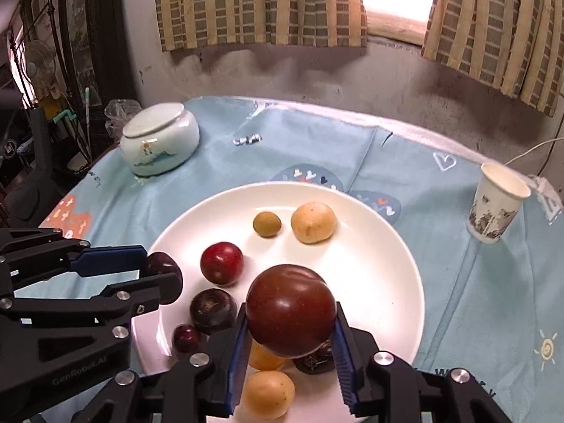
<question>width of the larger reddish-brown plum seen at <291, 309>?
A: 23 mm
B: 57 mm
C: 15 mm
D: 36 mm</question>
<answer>D</answer>
